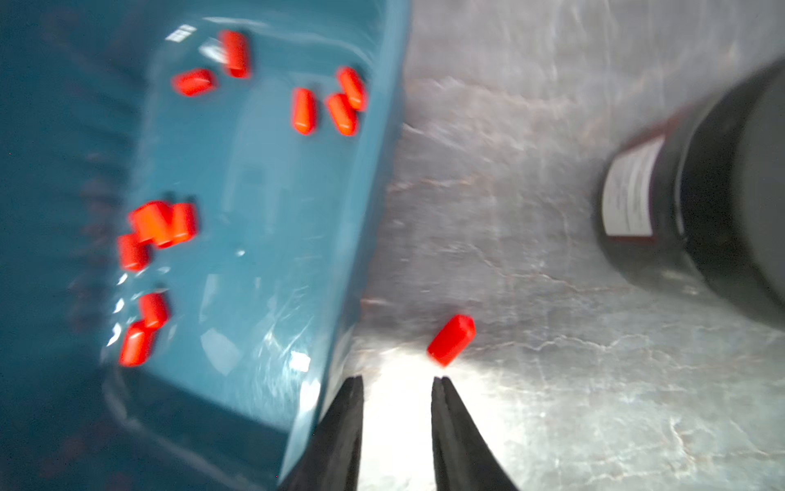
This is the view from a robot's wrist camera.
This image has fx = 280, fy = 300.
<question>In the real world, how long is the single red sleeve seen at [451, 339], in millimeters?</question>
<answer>Estimated 26 millimeters.</answer>
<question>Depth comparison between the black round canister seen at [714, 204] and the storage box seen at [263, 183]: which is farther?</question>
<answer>Probably the storage box.</answer>
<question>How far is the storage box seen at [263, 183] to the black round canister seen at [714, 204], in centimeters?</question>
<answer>Somewhere around 16.2 centimeters.</answer>
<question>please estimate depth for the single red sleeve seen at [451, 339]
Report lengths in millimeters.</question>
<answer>Looks like 122 millimeters.</answer>
